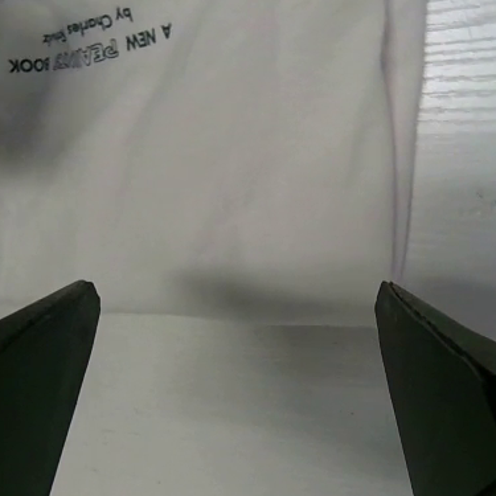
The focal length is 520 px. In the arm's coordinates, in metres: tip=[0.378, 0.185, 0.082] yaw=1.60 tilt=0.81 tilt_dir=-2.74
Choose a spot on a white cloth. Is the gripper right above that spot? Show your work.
White cloth: pixel (171, 117)
Going straight down, the gripper lands at: (302, 256)
Offset right in the image: about -0.057 m
Offset up in the image: about 0.057 m
Image right, in the arm's axes = (cos(yaw), sin(yaw)) = (cos(1.60), sin(1.60)) = (-0.029, 1.000)
Image up, in the arm's axes = (-sin(yaw), cos(yaw)) = (-1.000, -0.029)
Move = offset right * image right + offset up * image up = -0.057 * (-0.029, 1.000) + 0.057 * (-1.000, -0.029) = (-0.055, -0.059) m
Goal = tip + move = (0.378, 0.185) + (-0.055, -0.059) = (0.323, 0.126) m
Distance to move = sqrt((-0.055)^2 + (-0.059)^2) = 0.081 m
Lined up (within 0.02 m)? 0.081 >= 0.02, so no
